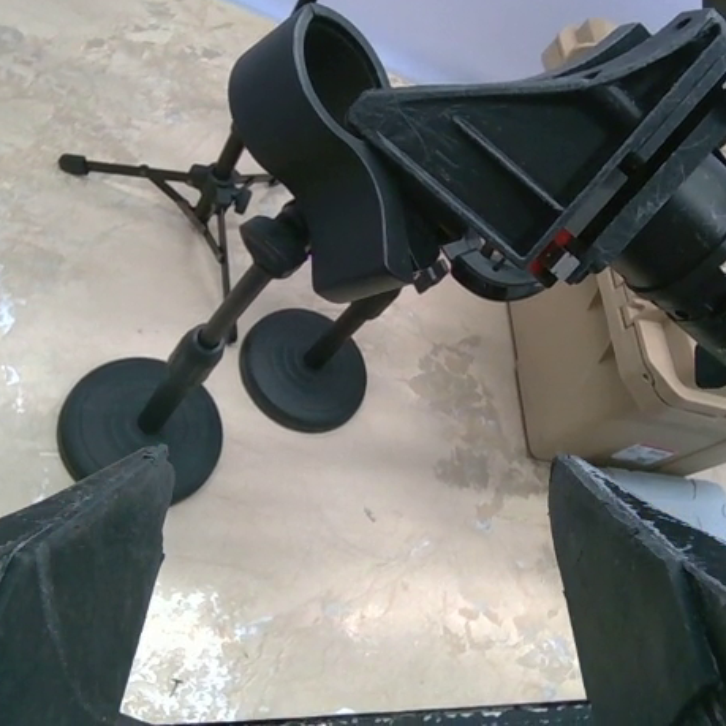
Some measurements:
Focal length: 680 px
Moving forward 5 inches along where it's aimed, does the hand stay short of the round-base stand at x=310, y=397?
Answer:
Yes
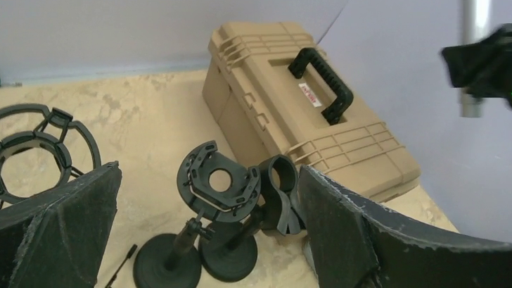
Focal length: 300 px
Moving forward 5.8 inches along where it's aimed, does the hand stay short of the beige hard case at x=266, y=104?
Answer:
Yes
